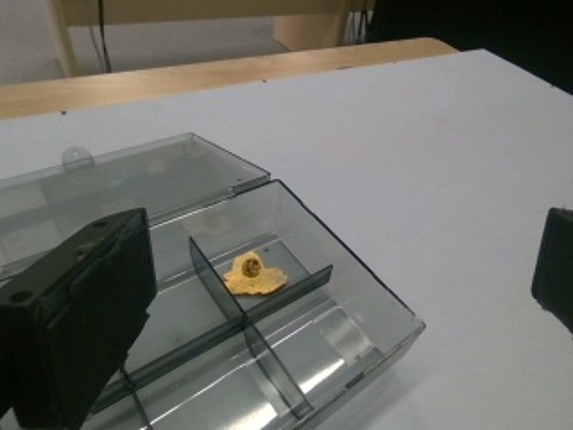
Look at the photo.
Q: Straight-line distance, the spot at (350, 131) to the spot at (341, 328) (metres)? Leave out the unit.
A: 0.226
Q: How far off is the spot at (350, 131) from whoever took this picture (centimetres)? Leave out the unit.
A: 38.8
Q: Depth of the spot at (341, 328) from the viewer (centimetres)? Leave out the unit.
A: 22.2
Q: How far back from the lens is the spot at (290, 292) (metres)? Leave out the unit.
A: 0.215
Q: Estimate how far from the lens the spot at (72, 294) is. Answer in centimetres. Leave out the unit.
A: 6.2
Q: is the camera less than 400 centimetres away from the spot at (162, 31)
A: Yes
